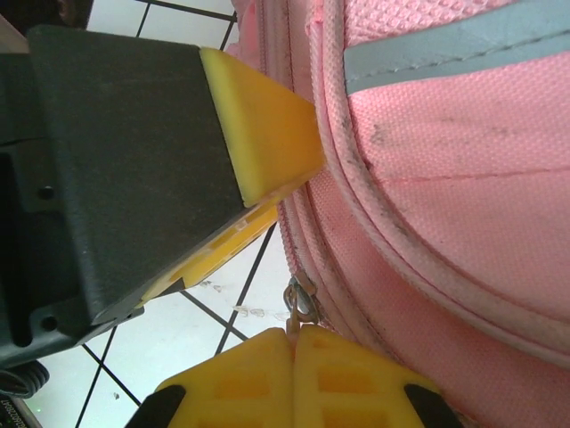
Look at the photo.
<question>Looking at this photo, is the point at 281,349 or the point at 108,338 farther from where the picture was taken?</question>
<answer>point at 108,338</answer>
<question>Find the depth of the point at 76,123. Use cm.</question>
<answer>6.6</answer>
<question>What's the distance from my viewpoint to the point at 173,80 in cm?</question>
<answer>7.1</answer>
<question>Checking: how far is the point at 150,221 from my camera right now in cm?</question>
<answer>6.7</answer>
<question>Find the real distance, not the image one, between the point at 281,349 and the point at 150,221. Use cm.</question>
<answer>3.9</answer>
